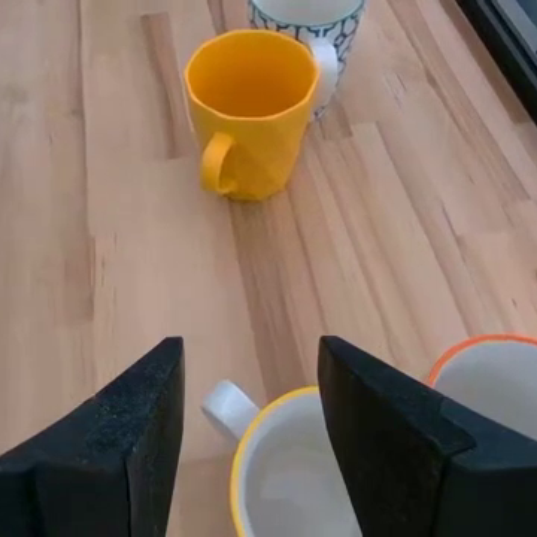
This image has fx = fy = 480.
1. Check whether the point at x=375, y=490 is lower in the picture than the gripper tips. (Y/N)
Y
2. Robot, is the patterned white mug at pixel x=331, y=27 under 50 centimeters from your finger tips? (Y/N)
Y
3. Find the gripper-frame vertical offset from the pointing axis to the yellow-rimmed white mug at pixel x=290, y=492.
down 14.6 centimeters
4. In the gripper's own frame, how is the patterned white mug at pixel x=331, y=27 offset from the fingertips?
right 7.0 centimeters, up 9.7 centimeters, forward 27.8 centimeters
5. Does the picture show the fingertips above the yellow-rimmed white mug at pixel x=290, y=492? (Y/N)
Y
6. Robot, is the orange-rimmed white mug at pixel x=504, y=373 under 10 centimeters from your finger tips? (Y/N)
N
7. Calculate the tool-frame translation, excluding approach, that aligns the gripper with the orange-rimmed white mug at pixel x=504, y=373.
right 12.6 centimeters, down 7.0 centimeters
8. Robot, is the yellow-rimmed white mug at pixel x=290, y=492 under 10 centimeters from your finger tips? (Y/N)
N
